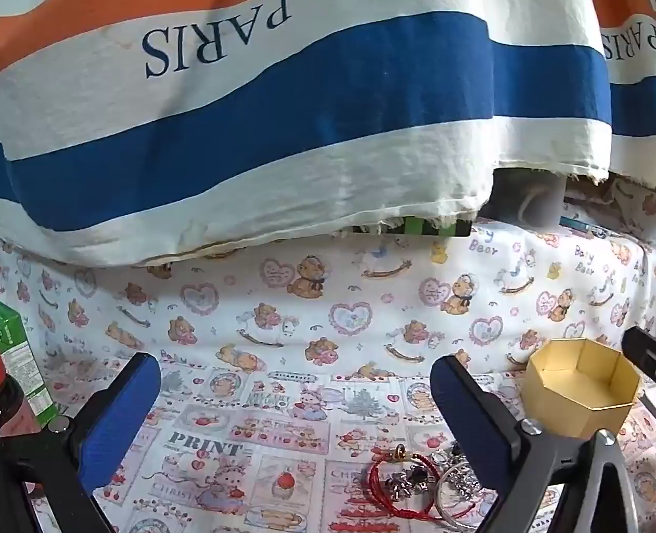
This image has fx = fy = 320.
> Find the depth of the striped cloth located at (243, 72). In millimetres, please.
175 millimetres.
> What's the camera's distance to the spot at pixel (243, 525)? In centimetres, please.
13.0 centimetres.
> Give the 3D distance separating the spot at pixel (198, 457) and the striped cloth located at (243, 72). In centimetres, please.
25.7 centimetres.
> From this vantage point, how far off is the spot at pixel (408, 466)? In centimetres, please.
18.3 centimetres.
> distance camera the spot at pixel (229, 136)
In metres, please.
0.175 metres.
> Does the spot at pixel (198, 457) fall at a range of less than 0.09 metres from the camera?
No.
